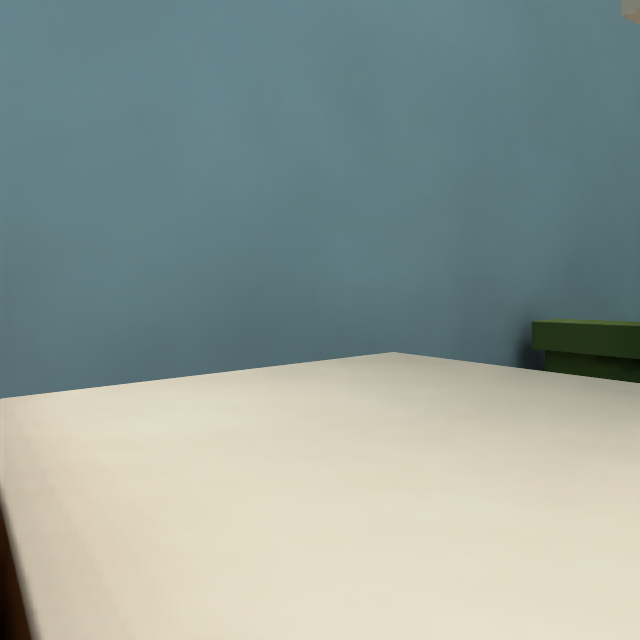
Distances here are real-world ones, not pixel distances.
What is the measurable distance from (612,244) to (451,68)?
43.5 cm

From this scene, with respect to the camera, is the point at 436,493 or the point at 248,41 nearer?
the point at 436,493

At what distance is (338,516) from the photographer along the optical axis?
14.5 cm

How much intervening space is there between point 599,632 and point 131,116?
1.708 feet

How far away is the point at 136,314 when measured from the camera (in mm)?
514

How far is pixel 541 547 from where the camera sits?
12.5cm

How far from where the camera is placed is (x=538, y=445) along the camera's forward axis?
7.94 inches

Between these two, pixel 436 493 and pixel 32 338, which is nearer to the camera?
pixel 436 493

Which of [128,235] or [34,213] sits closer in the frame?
[34,213]

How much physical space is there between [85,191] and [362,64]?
1.142ft

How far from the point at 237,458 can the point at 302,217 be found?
1.444ft

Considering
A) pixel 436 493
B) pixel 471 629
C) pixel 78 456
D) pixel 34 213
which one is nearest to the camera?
pixel 471 629

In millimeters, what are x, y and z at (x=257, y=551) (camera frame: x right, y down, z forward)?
(-14, 53, 127)

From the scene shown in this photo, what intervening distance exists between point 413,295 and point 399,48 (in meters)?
0.30

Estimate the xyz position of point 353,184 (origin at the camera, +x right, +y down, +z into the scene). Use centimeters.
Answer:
(3.8, -15.5, 64.3)

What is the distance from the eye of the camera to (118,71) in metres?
0.50

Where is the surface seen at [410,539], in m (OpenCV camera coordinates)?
(0.021, 0.051, 0.131)

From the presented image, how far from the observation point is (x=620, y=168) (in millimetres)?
945

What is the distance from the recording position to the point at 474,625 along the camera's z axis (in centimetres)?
9.8

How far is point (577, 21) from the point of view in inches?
34.04

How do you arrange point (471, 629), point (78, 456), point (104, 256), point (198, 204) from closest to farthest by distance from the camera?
point (471, 629) → point (78, 456) → point (104, 256) → point (198, 204)

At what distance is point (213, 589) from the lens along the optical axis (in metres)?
0.11

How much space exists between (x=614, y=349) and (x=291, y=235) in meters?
0.42
